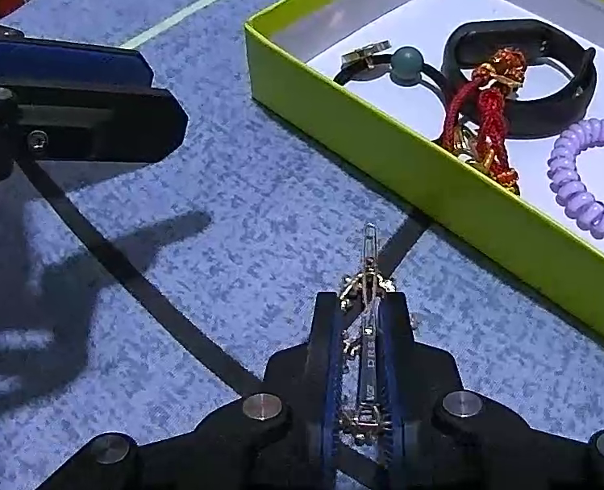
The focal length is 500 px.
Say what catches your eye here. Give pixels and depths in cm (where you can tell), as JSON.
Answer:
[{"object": "lime green box", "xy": [521, 241], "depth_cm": 12.5}, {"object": "black band", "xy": [553, 108]}, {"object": "bead tie", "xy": [404, 65]}, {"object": "sparkly hair clip", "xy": [368, 289]}]

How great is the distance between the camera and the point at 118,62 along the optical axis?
0.435 feet

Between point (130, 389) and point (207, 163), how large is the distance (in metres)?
0.082

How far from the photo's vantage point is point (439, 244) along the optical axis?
0.484ft

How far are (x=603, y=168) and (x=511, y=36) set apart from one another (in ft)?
0.219

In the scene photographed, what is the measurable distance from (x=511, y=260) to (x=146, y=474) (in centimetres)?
11.0

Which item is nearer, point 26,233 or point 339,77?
point 26,233

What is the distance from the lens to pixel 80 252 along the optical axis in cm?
15.0

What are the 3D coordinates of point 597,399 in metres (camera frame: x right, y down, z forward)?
(0.080, 0.045, 0.115)

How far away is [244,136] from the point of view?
0.176 m

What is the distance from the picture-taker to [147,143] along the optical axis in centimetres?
11.6

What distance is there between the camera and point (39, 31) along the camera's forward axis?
22.3 centimetres

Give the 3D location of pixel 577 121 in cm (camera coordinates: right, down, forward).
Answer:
(10.6, -4.6, 16.7)

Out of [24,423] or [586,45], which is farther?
[586,45]

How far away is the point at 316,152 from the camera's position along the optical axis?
0.170m

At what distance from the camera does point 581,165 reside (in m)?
0.159

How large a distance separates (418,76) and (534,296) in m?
0.100

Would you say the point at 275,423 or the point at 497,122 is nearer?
the point at 275,423
